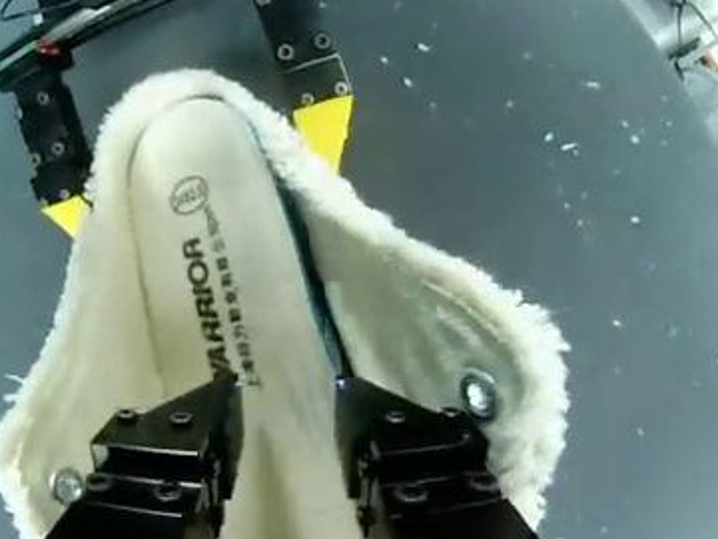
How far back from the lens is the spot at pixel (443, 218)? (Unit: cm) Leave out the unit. 16.2
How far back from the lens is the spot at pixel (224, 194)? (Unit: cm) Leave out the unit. 12.8
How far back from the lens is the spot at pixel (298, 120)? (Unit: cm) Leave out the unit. 12.8
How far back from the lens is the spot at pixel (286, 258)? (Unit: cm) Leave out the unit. 12.3
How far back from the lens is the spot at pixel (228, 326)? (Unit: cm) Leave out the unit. 12.1
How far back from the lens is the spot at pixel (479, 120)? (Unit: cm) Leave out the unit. 16.7
